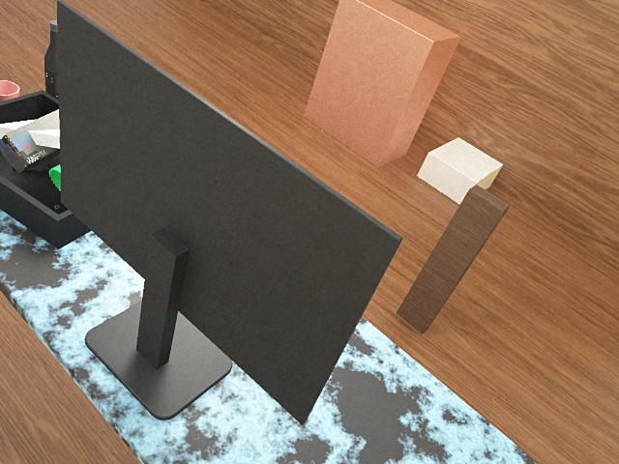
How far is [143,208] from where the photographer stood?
0.763 metres

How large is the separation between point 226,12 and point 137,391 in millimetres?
4631

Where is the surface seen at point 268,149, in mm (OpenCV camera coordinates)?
(-45, -91, 568)

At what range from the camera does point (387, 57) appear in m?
3.172

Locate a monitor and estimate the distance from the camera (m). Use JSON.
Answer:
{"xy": [212, 237], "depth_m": 0.688}

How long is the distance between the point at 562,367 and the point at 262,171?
2438 mm

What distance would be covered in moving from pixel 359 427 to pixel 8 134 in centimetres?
88.1

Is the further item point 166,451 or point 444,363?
point 444,363

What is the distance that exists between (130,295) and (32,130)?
40.8 cm

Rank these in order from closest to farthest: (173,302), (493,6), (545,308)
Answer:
(173,302) → (545,308) → (493,6)

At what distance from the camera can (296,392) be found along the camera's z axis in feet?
2.308

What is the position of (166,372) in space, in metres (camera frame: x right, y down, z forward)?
(-0.242, 0.239, 0.877)

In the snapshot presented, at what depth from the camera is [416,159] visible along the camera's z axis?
3749 millimetres

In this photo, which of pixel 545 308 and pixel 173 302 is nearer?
pixel 173 302

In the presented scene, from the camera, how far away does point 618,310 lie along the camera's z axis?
302.9 centimetres

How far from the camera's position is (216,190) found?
2.125 feet

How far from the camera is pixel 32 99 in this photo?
1.266 m

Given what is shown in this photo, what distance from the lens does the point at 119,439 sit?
65.85 inches
